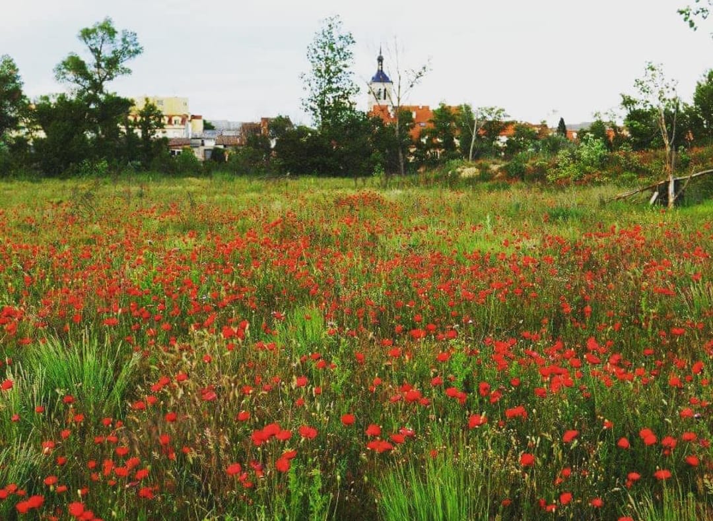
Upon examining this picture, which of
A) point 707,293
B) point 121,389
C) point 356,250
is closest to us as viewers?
point 121,389

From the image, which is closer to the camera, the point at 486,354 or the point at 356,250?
the point at 486,354

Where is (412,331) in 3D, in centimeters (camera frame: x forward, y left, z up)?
(338, -34, -43)

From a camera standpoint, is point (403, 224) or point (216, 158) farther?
point (216, 158)

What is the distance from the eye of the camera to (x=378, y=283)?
16.8 feet

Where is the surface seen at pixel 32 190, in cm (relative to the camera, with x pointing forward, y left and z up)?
(1733, 1014, 218)

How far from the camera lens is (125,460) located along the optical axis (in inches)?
92.6

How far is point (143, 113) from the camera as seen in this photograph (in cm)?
3438

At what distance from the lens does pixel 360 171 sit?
34.1 meters

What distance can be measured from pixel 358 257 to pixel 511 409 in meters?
3.84

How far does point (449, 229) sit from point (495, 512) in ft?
21.9

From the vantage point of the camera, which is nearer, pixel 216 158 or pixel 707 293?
pixel 707 293

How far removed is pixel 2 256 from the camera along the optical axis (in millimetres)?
6348

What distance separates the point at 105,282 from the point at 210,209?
261 inches

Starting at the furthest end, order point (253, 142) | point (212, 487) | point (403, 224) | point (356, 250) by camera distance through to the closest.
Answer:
1. point (253, 142)
2. point (403, 224)
3. point (356, 250)
4. point (212, 487)

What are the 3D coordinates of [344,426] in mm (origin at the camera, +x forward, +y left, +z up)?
(2635, 55, -790)

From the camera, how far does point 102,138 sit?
32.0 metres

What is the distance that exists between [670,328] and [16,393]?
4116mm

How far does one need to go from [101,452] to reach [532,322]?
319cm

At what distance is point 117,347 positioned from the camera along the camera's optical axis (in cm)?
389

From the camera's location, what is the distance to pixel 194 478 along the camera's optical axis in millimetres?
2318

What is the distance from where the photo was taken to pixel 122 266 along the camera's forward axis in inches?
233

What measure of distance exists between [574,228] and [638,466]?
651cm
